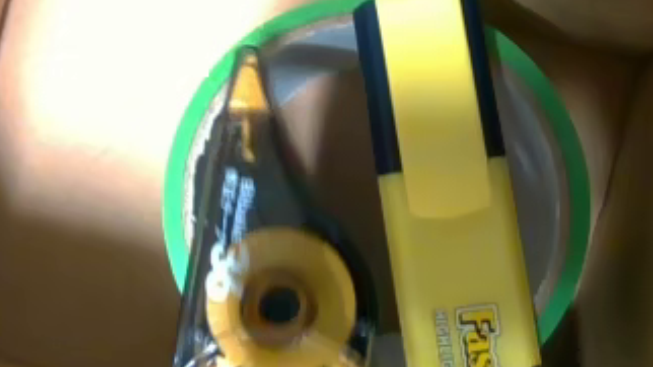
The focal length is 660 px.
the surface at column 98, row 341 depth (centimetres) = 19.3
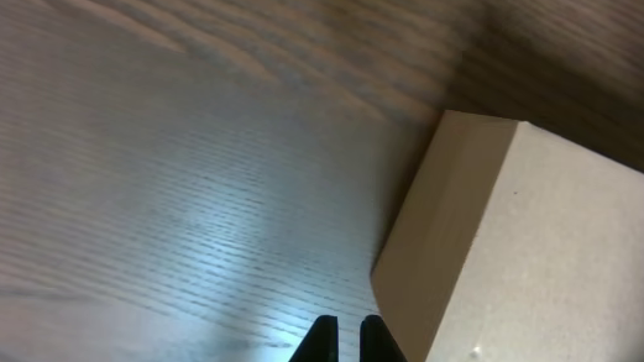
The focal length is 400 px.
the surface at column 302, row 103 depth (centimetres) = 26.1
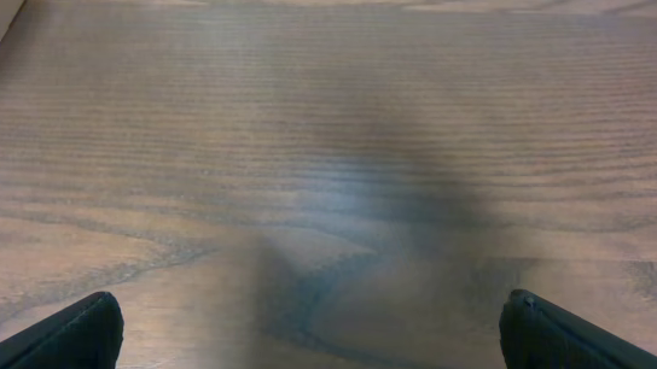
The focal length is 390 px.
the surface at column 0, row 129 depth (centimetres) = 21.4
